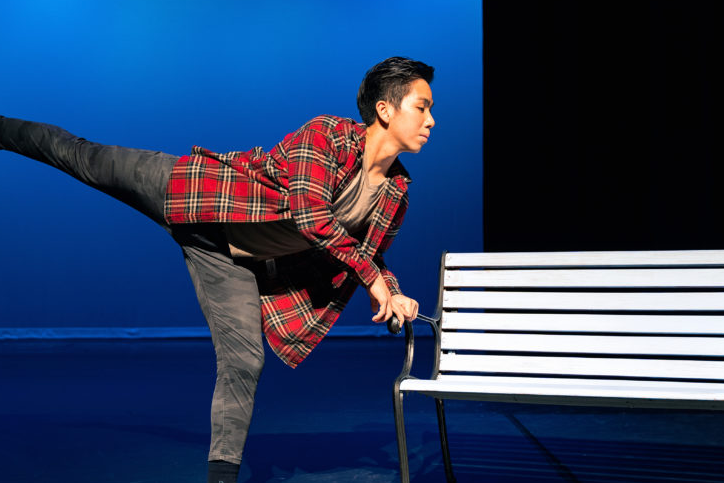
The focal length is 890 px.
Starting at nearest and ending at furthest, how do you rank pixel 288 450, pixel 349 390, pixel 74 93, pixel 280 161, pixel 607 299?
pixel 280 161 → pixel 607 299 → pixel 288 450 → pixel 349 390 → pixel 74 93

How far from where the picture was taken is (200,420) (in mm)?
3863

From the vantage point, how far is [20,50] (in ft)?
25.2

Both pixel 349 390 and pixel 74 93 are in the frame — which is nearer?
pixel 349 390

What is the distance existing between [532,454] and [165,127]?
547cm

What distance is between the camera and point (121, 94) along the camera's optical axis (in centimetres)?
775

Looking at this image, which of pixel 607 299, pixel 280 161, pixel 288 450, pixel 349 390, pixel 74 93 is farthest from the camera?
pixel 74 93

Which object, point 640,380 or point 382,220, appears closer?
point 382,220

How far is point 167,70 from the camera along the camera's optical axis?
775 cm

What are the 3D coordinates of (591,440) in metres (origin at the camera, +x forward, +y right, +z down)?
(3.34, 0.86, 0.74)

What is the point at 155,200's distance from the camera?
2.30 m

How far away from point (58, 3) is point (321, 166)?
21.2 feet

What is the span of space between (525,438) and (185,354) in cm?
372

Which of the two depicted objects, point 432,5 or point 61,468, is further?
point 432,5

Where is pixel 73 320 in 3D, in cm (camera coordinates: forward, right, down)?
(768, -251, 69)

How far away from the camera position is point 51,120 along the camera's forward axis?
305 inches

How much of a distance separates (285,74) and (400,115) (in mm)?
5654

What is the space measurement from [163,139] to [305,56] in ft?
4.72

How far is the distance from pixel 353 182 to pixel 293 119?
552 cm

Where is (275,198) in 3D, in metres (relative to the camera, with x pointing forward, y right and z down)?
(2.20, -0.21, -0.11)

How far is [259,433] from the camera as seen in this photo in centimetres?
357

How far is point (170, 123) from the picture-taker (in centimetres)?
775

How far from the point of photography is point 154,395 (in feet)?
15.0
